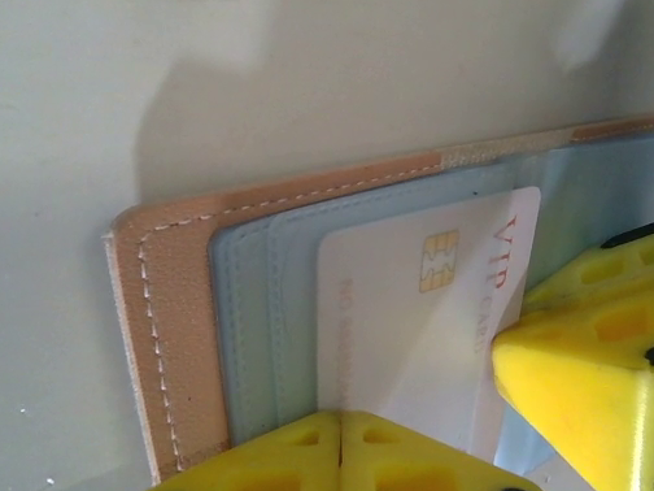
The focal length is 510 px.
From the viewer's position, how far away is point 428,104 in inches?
3.58

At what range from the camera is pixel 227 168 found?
7.3 centimetres

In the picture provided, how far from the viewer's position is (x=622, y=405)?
0.083 m

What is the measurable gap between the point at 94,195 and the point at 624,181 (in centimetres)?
12.2

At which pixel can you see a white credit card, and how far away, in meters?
(397, 327), 0.094 meters

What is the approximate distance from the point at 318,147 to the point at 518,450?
0.347 feet

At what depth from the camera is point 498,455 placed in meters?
0.133

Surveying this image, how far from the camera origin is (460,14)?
0.088 meters

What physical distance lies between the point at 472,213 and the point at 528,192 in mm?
17

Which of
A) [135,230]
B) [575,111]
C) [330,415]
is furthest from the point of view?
[575,111]

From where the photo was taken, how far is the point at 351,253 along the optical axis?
83mm

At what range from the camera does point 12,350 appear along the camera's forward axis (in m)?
0.065

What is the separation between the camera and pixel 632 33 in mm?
120

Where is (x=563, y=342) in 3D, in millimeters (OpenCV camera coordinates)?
(45, 18, 96)

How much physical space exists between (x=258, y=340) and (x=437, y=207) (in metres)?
0.039

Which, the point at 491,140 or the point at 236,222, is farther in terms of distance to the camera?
the point at 491,140

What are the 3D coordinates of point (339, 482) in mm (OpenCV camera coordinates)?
(2, 31, 66)

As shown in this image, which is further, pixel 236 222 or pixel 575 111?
pixel 575 111
